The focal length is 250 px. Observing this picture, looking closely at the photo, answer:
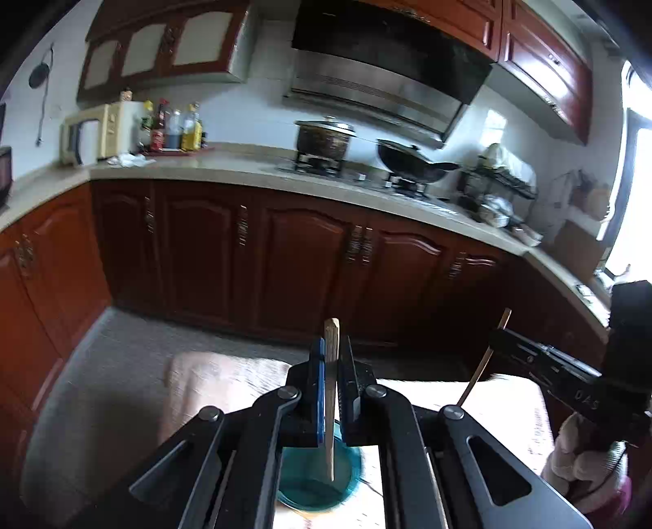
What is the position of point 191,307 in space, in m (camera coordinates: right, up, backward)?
(-0.639, -0.134, -1.066)

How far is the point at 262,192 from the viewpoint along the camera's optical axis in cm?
78.5

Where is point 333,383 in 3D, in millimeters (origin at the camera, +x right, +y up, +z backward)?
(4, -52, -117)

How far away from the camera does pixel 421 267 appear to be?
0.957 m

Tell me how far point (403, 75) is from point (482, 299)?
3.802ft

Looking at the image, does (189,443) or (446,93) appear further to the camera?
(446,93)

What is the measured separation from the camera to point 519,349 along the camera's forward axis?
0.450ft

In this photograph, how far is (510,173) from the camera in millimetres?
1014

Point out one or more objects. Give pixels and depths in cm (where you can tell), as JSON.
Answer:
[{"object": "pot", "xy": [324, 138], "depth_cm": 83.8}, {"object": "pale patterned cloth", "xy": [509, 407], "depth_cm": 44.7}, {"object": "wooden chopstick", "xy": [330, 407]}, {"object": "wok", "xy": [412, 161], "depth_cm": 87.1}, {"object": "teal cup", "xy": [316, 476]}]

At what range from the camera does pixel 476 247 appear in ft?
2.979

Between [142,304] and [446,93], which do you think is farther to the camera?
[142,304]

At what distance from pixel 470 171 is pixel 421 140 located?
352 mm

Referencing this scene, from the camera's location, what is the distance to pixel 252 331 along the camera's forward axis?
3.729 ft

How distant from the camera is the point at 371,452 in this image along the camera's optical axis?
1.223 feet

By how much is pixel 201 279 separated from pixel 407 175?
0.981 metres

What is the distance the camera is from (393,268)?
960mm

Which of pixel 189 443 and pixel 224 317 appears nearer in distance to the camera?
pixel 189 443

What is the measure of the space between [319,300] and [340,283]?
12.3 centimetres
